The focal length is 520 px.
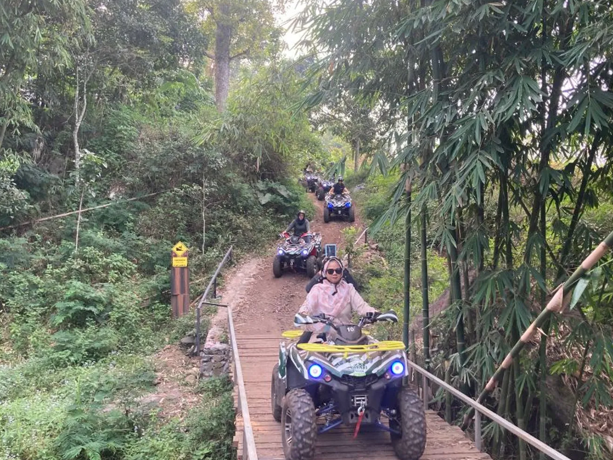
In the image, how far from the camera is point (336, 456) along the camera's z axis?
381cm

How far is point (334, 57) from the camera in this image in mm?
4718

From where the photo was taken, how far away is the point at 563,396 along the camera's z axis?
445 centimetres

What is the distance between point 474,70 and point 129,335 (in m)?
7.09

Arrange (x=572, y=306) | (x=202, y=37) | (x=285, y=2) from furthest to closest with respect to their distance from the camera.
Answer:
(x=202, y=37) → (x=285, y=2) → (x=572, y=306)

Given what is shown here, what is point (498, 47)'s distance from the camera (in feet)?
12.7

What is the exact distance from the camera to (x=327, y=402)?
152 inches

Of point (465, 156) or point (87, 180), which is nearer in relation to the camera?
point (465, 156)

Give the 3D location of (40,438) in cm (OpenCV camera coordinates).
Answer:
(-274, 214, 541)

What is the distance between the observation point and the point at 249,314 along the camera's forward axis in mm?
9449

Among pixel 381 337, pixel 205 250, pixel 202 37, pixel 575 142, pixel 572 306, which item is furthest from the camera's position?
pixel 202 37

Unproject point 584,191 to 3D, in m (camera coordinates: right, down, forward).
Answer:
(2.12, -0.29, 3.87)

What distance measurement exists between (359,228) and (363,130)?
9.67 m

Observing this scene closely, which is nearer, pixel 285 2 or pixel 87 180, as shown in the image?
pixel 285 2

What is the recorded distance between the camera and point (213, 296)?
10.1 m

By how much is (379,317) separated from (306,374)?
742mm

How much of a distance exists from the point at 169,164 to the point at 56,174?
2.80 metres

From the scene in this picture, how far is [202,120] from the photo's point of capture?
1531 cm

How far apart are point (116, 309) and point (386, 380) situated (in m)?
6.84

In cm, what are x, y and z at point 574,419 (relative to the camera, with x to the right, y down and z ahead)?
(218, 155, 414)

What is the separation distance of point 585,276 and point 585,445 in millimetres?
2376

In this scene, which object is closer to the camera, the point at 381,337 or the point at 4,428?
the point at 4,428

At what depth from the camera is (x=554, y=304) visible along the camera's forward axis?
2.72 meters
